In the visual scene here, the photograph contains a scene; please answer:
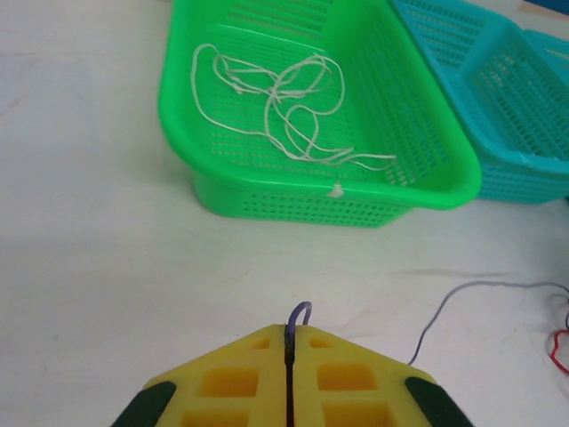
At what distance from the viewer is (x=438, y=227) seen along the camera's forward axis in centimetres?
38.4

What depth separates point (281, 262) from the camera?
296 millimetres

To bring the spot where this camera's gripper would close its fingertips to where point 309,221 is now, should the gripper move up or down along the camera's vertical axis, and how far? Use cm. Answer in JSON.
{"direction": "up", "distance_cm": 2.8}

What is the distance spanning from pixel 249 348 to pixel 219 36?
0.456m

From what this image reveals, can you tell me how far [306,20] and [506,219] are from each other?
0.370 meters

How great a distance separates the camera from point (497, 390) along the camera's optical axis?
0.293 m

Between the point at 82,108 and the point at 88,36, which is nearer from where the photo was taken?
the point at 82,108

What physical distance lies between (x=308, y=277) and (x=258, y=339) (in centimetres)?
21.7

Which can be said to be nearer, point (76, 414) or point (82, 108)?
point (76, 414)

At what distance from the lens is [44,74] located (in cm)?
33.0

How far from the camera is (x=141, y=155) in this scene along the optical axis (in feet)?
1.026

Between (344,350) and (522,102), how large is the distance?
1.952 feet

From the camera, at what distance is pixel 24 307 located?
0.219 metres

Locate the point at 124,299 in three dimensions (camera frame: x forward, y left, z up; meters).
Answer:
(0.240, 0.111, -0.060)

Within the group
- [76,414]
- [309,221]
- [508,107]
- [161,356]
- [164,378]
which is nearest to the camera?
[164,378]

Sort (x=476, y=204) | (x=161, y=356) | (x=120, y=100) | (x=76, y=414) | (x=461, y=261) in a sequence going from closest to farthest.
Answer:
(x=76, y=414) → (x=161, y=356) → (x=120, y=100) → (x=461, y=261) → (x=476, y=204)

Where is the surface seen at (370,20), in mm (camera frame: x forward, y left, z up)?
(456, -112, 254)

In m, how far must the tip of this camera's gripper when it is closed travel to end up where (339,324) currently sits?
0.200

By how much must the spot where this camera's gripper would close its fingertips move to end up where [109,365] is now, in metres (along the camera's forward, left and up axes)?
(0.122, 0.111, -0.060)

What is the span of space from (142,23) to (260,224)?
1.007 ft

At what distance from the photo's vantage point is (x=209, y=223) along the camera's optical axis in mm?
295

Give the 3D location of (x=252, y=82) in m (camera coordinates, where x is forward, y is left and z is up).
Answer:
(0.414, 0.038, 0.155)

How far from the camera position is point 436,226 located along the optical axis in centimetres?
38.3

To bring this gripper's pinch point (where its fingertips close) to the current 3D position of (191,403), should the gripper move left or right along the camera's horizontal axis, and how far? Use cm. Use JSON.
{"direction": "left", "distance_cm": 1.7}

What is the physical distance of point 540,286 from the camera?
15.09 inches

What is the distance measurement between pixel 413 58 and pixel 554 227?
0.965 feet

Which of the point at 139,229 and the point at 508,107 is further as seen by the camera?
the point at 508,107
